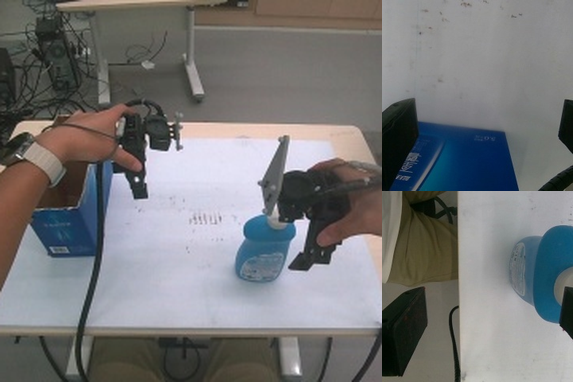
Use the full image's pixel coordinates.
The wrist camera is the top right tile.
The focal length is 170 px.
Operator: Estimate how far from the lens the box seen at (466,163) is. [cm]
Robot: ~21.0 cm.
Operator: is the surface at (429,159) closer than 30 cm to the camera
Robot: Yes.
Operator: Please tell me the depth of the surface at (499,161) as seen from the camera. [cm]
Robot: ~22.2 cm.
Operator: The surface at (476,152) closer than 30 cm to the lens?
Robot: Yes.
Operator: Estimate depth: the surface at (541,97). [cm]
Robot: ~27.8 cm.
Operator: depth of the surface at (505,42)
[cm]
Robot: ~25.4 cm.
Operator: What's the distance from my viewpoint to the surface at (395,28) in cm?
Robot: ~25.0 cm.
Operator: The surface at (454,66) — depth in cm?
Robot: ~26.5 cm.
